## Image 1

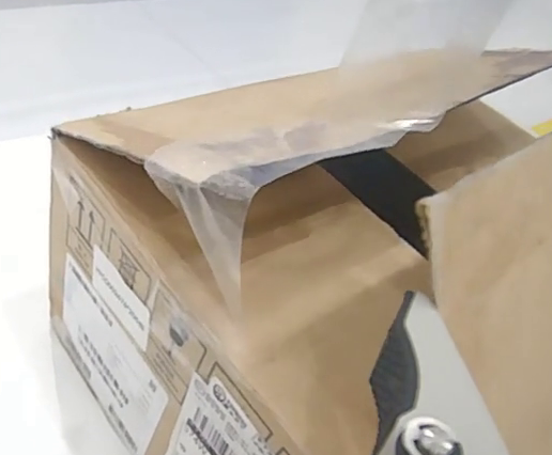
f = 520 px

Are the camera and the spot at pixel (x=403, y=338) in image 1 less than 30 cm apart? yep
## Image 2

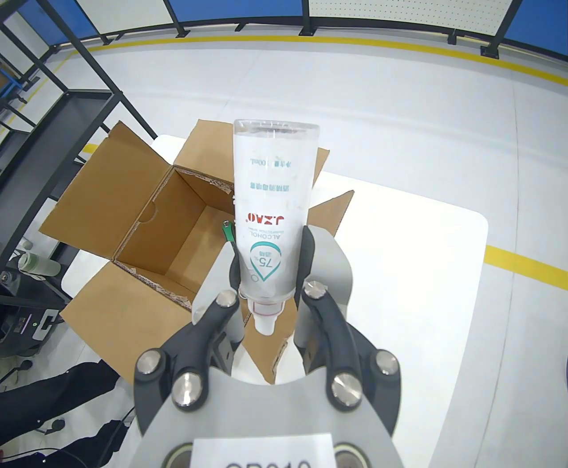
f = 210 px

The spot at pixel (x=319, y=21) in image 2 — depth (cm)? 184.7 cm
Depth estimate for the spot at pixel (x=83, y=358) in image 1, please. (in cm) 29.5 cm
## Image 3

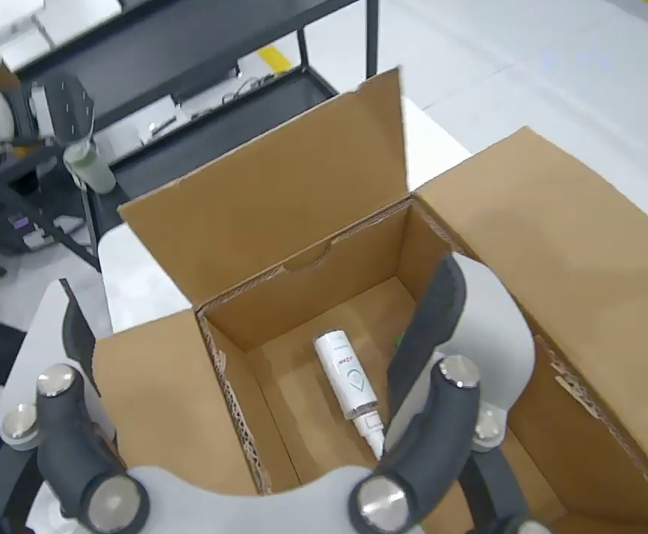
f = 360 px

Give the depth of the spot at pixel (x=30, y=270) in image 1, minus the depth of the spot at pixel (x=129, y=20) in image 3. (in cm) -29.9 cm
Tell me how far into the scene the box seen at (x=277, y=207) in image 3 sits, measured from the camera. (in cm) 29.4 cm
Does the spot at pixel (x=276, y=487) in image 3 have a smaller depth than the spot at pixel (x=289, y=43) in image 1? yep
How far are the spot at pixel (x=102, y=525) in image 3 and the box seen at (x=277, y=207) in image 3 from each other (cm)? 25.4 cm
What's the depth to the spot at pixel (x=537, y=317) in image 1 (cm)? 18.9 cm
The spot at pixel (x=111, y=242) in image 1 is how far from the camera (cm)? 21.6 cm
